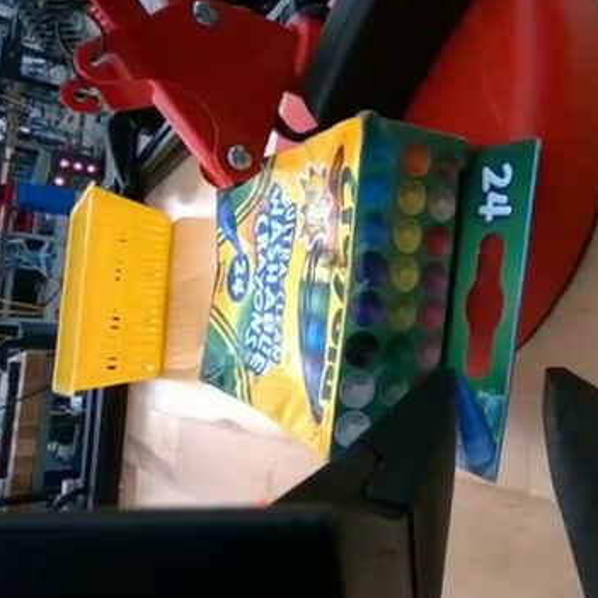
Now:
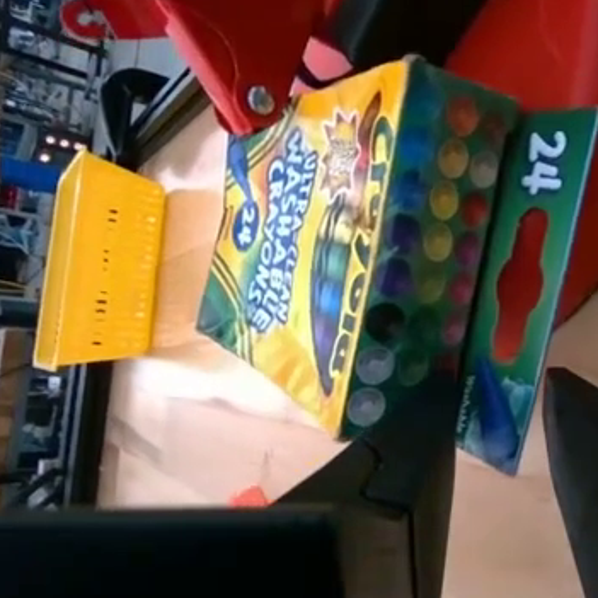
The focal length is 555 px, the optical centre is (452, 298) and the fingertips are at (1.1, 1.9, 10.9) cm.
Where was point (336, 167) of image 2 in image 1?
[313, 216]
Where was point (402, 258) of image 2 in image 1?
[373, 290]
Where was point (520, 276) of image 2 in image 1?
[484, 298]
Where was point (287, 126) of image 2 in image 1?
[267, 183]
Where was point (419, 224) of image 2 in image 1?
[386, 258]
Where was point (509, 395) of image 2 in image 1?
[484, 407]
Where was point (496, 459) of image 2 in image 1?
[477, 466]
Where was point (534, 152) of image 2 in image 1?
[486, 184]
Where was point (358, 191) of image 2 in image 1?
[332, 235]
